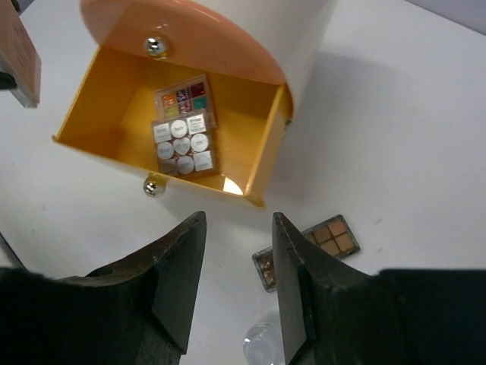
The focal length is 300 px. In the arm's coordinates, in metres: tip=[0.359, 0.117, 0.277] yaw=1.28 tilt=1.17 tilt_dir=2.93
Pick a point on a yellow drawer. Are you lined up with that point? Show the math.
Yellow drawer: pixel (112, 113)
Spot straight below the gripper: (285, 250)
Error right in the image ≈ -0.194 m
Error up in the image ≈ 0.156 m
Image right, in the arm's axes = (cos(yaw), sin(yaw)) = (cos(1.28), sin(1.28)) = (0.287, 0.958)
Image up, in the arm's axes = (-sin(yaw), cos(yaw)) = (-0.958, 0.287)
Move = error right × image right + error up × image up = -0.194 × (0.287, 0.958) + 0.156 × (-0.958, 0.287) = (-0.205, -0.141) m
Target = tip + move = (0.359, 0.117) + (-0.205, -0.141) = (0.154, -0.024) m
Length of the move = √((-0.205)² + (-0.141)²) = 0.249 m
Lined up (within 0.02 m)? 0.249 ≥ 0.02, so no
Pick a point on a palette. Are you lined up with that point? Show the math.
Palette: pixel (331, 235)
Spot straight below the gripper: (285, 250)
Error right in the image ≈ 0.060 m
Error up in the image ≈ 0.017 m
Image right, in the arm's axes = (cos(yaw), sin(yaw)) = (cos(1.28), sin(1.28)) = (0.287, 0.958)
Image up, in the arm's axes = (-sin(yaw), cos(yaw)) = (-0.958, 0.287)
Move = error right × image right + error up × image up = 0.060 × (0.287, 0.958) + 0.017 × (-0.958, 0.287) = (0.001, 0.062) m
Target = tip + move = (0.359, 0.117) + (0.001, 0.062) = (0.360, 0.179) m
Length of the move = √(0.001² + 0.062²) = 0.062 m
Lined up (within 0.02 m)? 0.062 ≥ 0.02, so no
